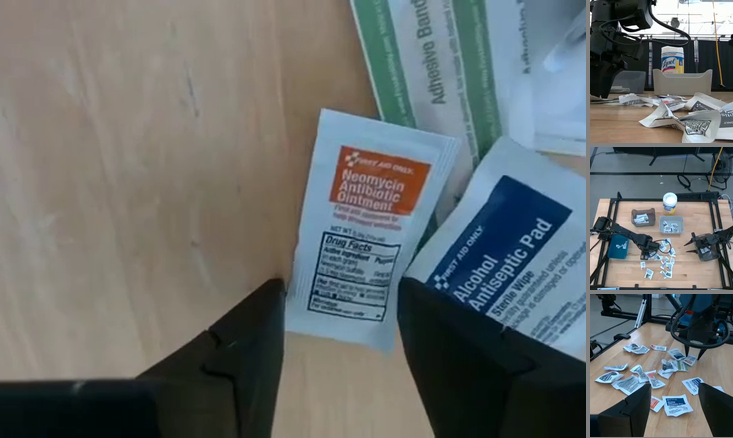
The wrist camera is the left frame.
the orange ointment packet at (364, 231) measured width: 3.1 cm.
measured depth of the orange ointment packet at (364, 231): 10.2 cm.
